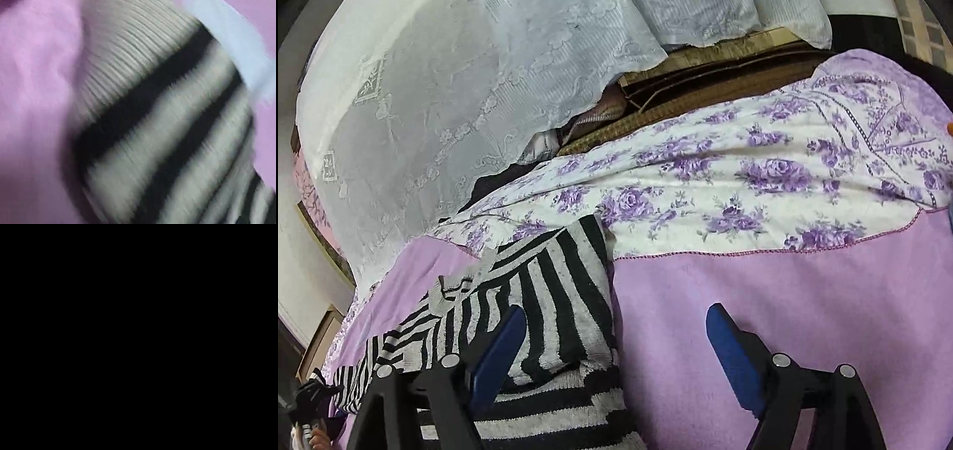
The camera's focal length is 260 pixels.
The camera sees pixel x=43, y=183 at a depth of 3.1 inches.
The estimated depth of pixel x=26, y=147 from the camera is 3.1 inches.
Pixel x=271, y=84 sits 8.8 inches from the camera.
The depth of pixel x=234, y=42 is 8.1 inches.
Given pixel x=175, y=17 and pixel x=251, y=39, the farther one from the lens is pixel x=251, y=39.
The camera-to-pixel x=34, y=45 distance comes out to 3.7 inches.
